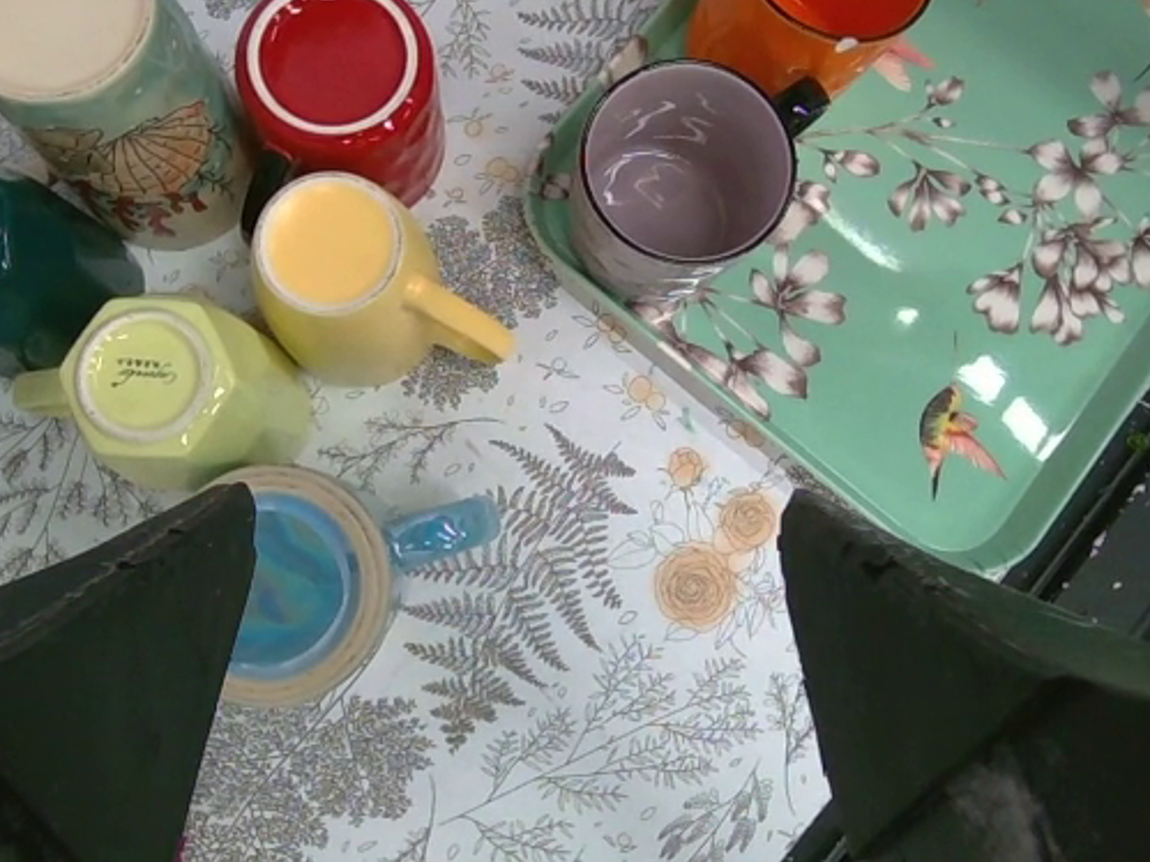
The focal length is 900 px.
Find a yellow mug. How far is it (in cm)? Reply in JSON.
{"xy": [335, 259], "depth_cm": 33.7}
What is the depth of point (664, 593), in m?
0.430
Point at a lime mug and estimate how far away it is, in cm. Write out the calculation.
Pixel: (164, 386)
Endpoints: (117, 471), (230, 313)
Size in pixels = sqrt((230 - 117)^2 + (471 - 313)^2) = 194 px
Real size ≈ 7.0 cm
Distance from the camera = focal length * real size / size in pixels = 900 * 7.0 / 194 = 32.5 cm
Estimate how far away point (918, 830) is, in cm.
9.6
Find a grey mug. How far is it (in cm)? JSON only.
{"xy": [683, 178], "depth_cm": 44.5}
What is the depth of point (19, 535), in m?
0.415
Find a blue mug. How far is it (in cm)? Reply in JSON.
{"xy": [303, 581], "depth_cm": 30.9}
